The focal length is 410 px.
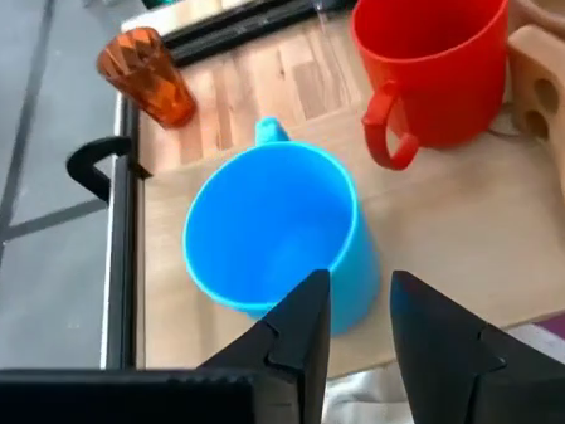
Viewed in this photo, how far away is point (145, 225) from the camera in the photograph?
34.7 centimetres

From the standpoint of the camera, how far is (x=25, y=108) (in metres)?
2.555

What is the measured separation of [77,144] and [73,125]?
0.163 metres

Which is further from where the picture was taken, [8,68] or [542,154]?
[8,68]

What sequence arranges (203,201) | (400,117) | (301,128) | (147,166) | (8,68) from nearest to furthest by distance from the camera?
(203,201) → (400,117) → (301,128) → (147,166) → (8,68)

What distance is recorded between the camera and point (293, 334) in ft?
0.230

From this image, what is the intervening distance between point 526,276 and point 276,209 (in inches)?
5.96

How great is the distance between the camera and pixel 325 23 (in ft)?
2.003

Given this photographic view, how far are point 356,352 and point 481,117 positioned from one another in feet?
0.548

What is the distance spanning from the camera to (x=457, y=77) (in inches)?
8.30

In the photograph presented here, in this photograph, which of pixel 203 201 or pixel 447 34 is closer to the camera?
pixel 203 201

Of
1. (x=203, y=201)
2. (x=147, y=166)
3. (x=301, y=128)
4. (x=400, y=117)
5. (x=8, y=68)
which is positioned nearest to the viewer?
(x=203, y=201)

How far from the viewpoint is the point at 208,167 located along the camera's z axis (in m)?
0.349

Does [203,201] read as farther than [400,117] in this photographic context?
No

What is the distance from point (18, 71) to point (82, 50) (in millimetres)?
492

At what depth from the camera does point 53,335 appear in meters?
1.650

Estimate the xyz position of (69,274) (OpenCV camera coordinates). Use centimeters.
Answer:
(-86.7, 26.0, 177.4)

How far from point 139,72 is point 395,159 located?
1.352ft

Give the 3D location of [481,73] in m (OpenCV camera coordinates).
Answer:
(0.111, -0.077, 0.216)

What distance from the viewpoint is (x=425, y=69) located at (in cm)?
20.6

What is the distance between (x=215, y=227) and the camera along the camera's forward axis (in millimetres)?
218

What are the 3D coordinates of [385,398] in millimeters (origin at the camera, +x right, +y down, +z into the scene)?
(82, 148, 313)

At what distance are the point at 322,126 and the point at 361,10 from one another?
0.101 metres
